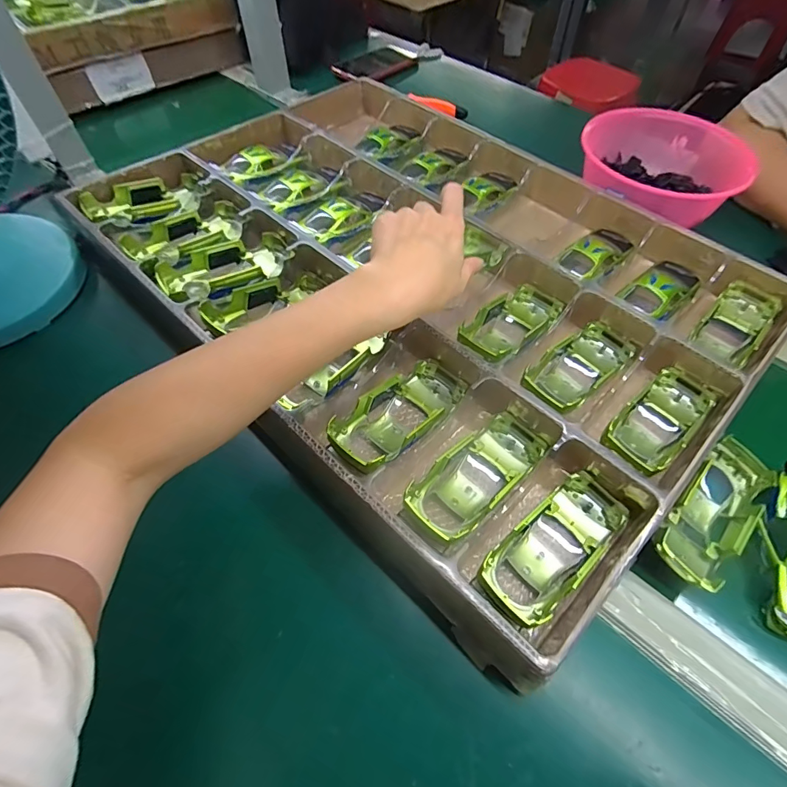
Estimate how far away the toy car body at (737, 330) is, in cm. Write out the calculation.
Edges: (757, 289), (714, 358)
True size: about 8.1 cm
Size in pixels = sqrt((757 - 714)^2 + (358 - 289)^2) = 81 px
Focal length: about 430 px
Depth = focal length * true size / size in pixels = 430 * 8.1 / 81 = 43.0 cm
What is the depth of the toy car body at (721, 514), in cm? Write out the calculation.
Edges: (754, 454), (678, 577)
True size: about 11.2 cm
Size in pixels = sqrt((754 - 678)^2 + (577 - 454)^2) = 145 px
Depth = focal length * true size / size in pixels = 430 * 11.2 / 145 = 33.2 cm
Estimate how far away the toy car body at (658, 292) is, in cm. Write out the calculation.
Edges: (638, 310), (683, 268)
True size: about 6.3 cm
Size in pixels = sqrt((683 - 638)^2 + (310 - 268)^2) = 62 px
Depth = focal length * true size / size in pixels = 430 * 6.3 / 62 = 43.7 cm
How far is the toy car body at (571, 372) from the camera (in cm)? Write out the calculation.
Edges: (539, 398), (615, 335)
True size: about 9.1 cm
Size in pixels = sqrt((615 - 539)^2 + (398 - 335)^2) = 99 px
Depth = focal length * true size / size in pixels = 430 * 9.1 / 99 = 39.5 cm
